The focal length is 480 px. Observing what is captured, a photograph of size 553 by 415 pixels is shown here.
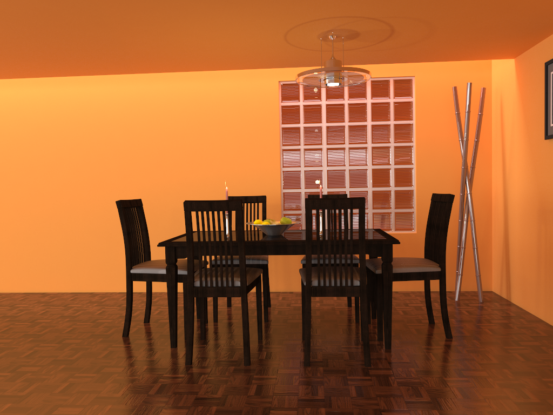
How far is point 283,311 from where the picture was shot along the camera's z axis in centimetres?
331

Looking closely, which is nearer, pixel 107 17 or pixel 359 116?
pixel 107 17

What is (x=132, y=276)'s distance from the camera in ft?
9.17

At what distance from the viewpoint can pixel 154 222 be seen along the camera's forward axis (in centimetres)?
400

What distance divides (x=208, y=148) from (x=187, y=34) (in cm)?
136

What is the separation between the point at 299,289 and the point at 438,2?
7.88 ft

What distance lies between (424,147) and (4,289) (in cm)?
373

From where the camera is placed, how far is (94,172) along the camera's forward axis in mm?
4021

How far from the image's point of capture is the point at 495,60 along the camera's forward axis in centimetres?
366

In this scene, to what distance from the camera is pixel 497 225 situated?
12.1ft

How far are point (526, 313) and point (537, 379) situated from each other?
3.86ft

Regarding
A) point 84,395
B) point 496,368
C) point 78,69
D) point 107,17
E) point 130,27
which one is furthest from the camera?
point 78,69

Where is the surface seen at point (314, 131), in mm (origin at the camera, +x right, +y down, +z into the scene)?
(308, -615, 3881)

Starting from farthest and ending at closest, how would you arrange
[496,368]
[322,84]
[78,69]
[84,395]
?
[78,69]
[322,84]
[496,368]
[84,395]

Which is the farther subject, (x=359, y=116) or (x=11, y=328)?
(x=359, y=116)

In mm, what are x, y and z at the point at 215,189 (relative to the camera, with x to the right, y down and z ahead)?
(-505, -145, 3947)

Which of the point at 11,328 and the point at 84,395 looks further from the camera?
the point at 11,328

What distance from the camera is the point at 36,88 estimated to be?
403 centimetres

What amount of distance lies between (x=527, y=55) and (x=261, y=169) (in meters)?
2.05

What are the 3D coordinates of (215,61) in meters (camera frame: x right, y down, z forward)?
(-0.41, -0.99, 3.23)

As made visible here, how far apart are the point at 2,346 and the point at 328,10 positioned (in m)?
2.51

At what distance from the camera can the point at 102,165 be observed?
401cm

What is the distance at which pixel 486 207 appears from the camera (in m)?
3.79
